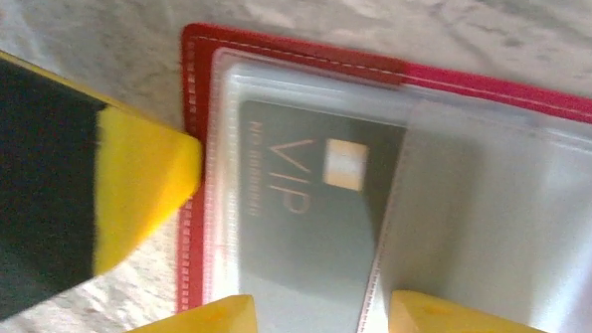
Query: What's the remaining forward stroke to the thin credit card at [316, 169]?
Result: 18 millimetres.
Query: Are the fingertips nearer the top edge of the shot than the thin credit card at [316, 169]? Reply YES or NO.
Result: NO.
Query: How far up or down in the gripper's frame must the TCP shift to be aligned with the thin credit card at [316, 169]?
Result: Up by 29 millimetres.
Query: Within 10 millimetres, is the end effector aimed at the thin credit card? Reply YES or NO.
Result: NO.
